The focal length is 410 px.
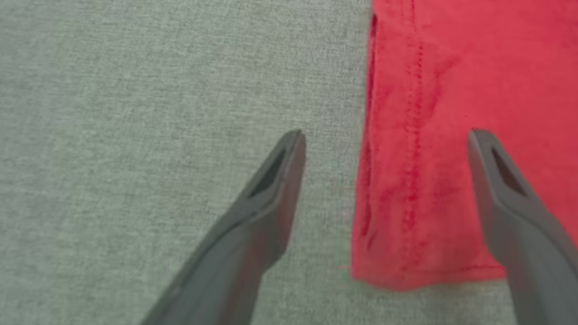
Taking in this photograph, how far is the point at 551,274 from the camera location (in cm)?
6.1

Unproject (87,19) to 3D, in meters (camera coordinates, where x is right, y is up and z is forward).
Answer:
(-0.083, 0.060, 0.182)

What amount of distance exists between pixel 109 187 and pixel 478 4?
15.8cm

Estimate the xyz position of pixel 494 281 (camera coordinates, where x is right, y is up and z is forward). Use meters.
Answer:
(0.062, -0.037, 0.115)

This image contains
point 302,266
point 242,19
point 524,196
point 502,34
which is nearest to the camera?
point 524,196

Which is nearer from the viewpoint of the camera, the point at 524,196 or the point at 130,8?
the point at 524,196

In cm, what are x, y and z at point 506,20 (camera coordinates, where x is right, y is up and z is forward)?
(9.0, 6.0, 15.0)

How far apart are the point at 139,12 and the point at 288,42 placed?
67 mm

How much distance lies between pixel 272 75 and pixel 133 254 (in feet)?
0.248

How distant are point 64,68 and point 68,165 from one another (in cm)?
4.3

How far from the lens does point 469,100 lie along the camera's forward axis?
5.32 inches

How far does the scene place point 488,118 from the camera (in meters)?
0.131

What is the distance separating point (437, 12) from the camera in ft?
0.517

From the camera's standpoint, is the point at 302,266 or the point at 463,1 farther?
the point at 463,1

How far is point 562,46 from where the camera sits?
0.138 meters

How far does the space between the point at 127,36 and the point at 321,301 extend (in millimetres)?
130

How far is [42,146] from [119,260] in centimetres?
5.2

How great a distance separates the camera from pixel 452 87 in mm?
139

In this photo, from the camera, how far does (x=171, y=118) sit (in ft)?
0.504

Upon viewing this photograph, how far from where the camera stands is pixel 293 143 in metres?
0.105

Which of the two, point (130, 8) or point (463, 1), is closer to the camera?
point (463, 1)

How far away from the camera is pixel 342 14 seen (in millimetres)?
164

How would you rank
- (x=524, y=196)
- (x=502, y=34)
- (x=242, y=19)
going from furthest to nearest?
(x=242, y=19)
(x=502, y=34)
(x=524, y=196)
